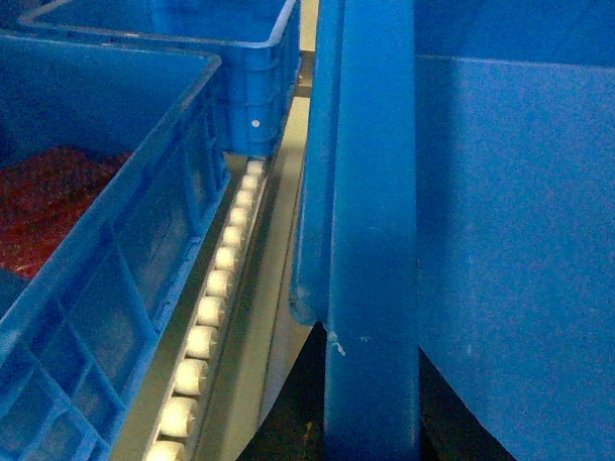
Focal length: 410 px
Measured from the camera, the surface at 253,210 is 54.8 centimeters away.
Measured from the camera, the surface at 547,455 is 18.7 centimeters away.
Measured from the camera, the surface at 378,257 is 7.1 centimeters away.
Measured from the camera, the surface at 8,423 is 21.4 centimeters away.
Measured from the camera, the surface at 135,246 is 32.7 centimeters away.
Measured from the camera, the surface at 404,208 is 7.4 centimeters away.
